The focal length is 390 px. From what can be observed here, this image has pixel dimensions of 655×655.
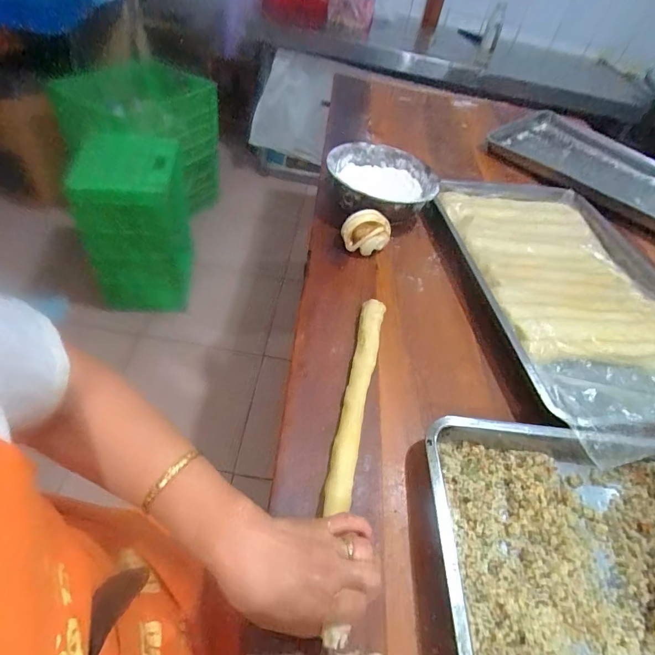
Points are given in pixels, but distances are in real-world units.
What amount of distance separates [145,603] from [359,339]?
1.213ft

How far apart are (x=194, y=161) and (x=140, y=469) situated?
1631mm

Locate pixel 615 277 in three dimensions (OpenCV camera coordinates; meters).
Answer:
(0.554, -0.095, 0.748)

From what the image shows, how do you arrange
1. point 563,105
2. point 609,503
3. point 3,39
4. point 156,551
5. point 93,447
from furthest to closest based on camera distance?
1. point 563,105
2. point 3,39
3. point 609,503
4. point 156,551
5. point 93,447

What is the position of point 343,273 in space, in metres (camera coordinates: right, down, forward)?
(0.029, -0.096, 0.693)

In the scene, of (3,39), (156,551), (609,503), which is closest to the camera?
(156,551)

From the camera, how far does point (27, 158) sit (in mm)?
1370

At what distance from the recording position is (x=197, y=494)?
1.037 ft

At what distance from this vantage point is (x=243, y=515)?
0.323 metres

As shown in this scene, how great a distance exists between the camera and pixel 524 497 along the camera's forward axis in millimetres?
434

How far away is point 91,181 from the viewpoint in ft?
4.314

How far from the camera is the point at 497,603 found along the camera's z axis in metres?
0.357

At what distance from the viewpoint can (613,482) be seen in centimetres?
47.3

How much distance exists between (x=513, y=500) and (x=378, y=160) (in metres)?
0.725

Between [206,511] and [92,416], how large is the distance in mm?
120

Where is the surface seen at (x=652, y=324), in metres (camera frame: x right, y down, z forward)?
(0.545, -0.005, 0.653)

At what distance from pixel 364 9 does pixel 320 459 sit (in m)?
1.943

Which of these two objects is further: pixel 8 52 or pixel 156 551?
pixel 8 52

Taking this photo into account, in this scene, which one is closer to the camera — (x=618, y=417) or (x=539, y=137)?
(x=618, y=417)

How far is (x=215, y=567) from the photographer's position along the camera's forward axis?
0.991 feet

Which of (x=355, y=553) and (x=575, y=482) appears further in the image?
(x=575, y=482)

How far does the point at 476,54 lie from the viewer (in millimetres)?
1693

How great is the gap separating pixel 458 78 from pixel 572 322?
1656 mm
